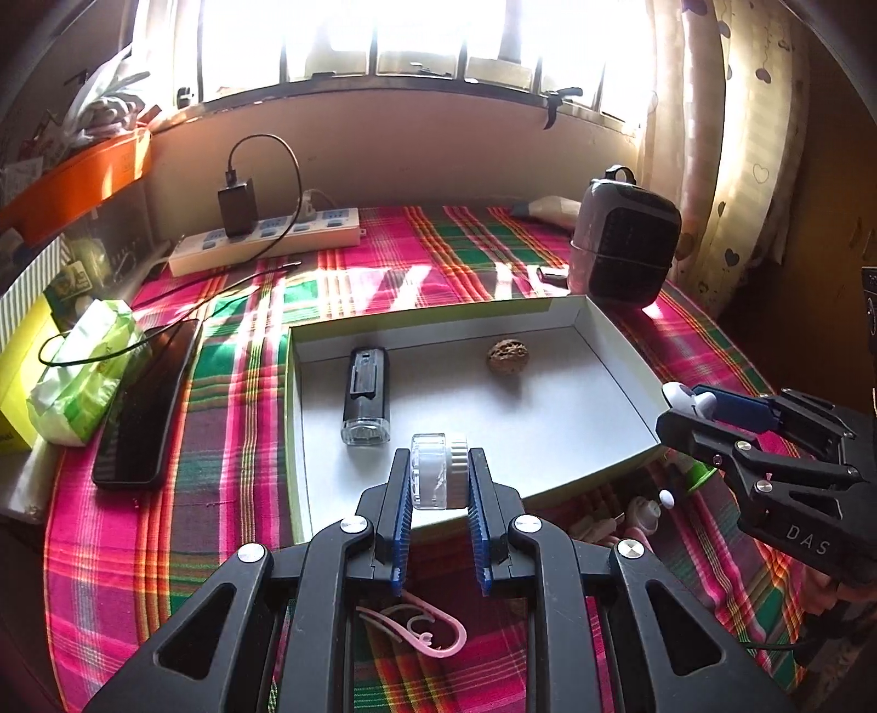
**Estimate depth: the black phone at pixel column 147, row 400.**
Estimated at 183 mm.

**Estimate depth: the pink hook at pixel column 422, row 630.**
Estimated at 125 mm.

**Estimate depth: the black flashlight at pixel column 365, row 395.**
Estimated at 191 mm.

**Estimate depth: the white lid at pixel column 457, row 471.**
Estimated at 99 mm.

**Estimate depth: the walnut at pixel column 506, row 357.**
Estimated at 225 mm.

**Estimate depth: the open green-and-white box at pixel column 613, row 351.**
Estimated at 246 mm.

